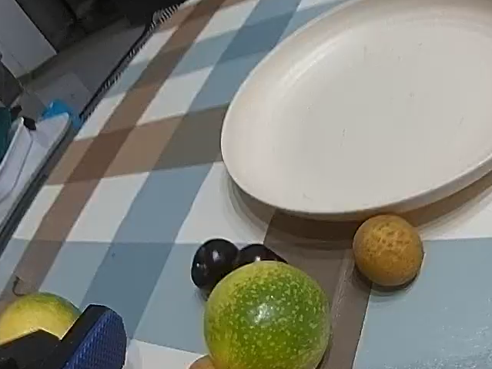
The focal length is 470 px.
[request] Let me know the depth of the small tan fruit. Measure in cm.
[reply] 17.8 centimetres.
[request] Before the grasp: does the small tan fruit fit within a 4.5 centimetres grip aperture? (Y/N)
[reply] Y.
